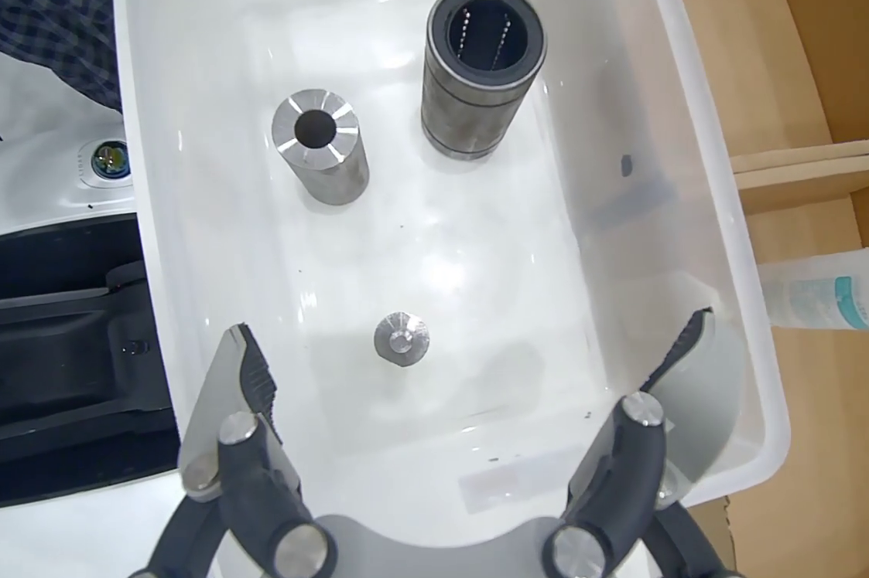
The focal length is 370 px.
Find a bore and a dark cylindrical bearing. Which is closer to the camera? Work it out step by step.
Bore: at (321, 140), depth ≈ 17.2 cm
Dark cylindrical bearing: at (479, 85), depth ≈ 14.8 cm
Comparison: 14.8 < 17.2
Closer: dark cylindrical bearing
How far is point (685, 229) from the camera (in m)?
0.145
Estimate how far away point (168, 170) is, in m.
0.130
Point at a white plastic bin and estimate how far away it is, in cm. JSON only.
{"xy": [692, 101], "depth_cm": 12.9}
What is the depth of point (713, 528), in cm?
16.8
